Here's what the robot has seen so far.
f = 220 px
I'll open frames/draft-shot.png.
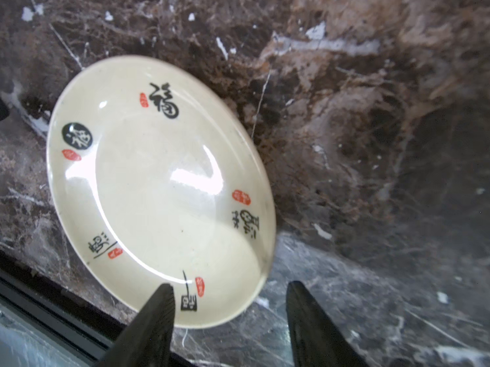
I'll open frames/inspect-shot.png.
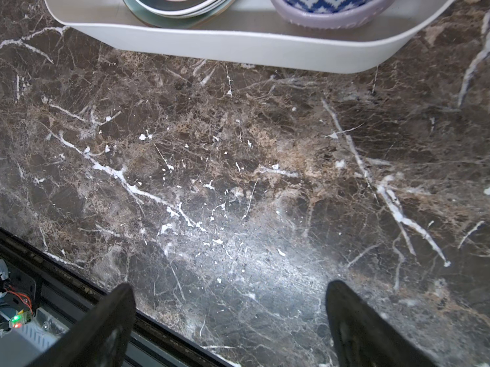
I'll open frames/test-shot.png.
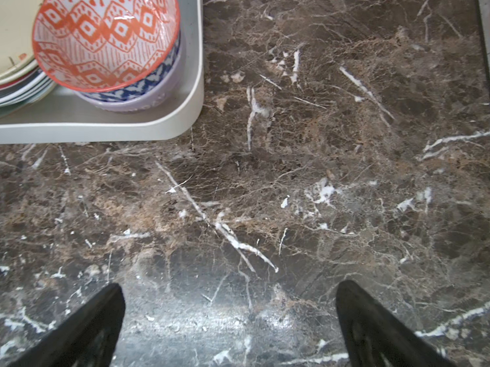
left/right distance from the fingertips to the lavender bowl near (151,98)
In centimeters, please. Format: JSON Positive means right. {"right_cm": -6.6}
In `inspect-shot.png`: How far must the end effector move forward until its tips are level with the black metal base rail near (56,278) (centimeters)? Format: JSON {"result_cm": 18.6}
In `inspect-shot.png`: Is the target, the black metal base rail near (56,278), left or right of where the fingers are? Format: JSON {"result": "left"}
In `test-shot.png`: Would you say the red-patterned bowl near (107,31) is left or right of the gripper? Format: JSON {"result": "left"}
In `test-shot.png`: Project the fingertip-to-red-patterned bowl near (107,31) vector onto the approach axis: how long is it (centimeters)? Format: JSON {"result_cm": 18.3}
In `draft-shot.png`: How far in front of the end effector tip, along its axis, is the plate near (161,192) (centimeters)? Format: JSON {"result_cm": 5.3}
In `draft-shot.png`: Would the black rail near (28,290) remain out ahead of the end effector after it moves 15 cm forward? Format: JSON {"result": false}
